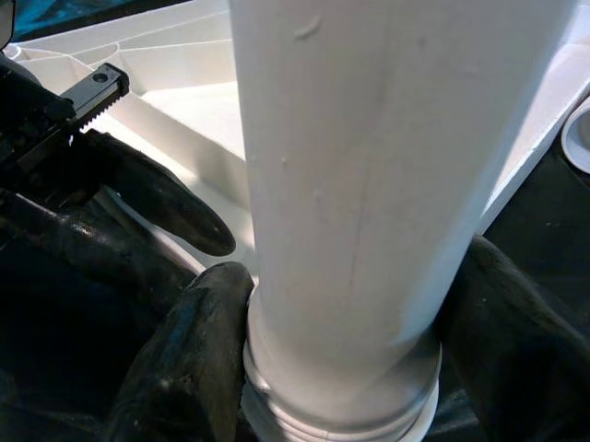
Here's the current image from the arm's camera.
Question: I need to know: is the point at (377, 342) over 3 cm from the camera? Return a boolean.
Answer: True

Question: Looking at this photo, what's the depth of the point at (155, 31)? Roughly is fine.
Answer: 30 cm.

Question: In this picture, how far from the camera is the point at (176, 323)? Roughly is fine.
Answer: 6 cm.

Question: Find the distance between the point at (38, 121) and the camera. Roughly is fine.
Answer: 12 cm.

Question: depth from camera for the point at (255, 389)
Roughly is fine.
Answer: 8 cm.

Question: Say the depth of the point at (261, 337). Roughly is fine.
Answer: 7 cm.

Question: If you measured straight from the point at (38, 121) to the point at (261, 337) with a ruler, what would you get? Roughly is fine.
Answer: 11 cm.

